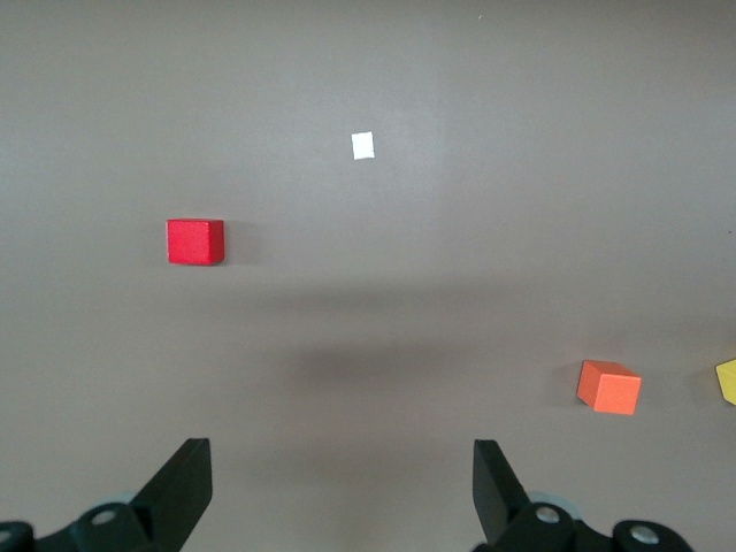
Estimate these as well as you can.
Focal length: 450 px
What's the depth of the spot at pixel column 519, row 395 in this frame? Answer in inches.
Its depth is about 22.9in.

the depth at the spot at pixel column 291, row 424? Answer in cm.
Its depth is about 58.7cm.

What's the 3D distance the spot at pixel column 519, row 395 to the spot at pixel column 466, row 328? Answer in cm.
Roughly 11.7cm in a straight line.

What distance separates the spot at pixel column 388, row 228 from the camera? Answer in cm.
It's about 54.5cm away.

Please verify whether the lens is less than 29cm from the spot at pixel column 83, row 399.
nope

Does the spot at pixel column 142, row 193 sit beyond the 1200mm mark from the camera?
nope

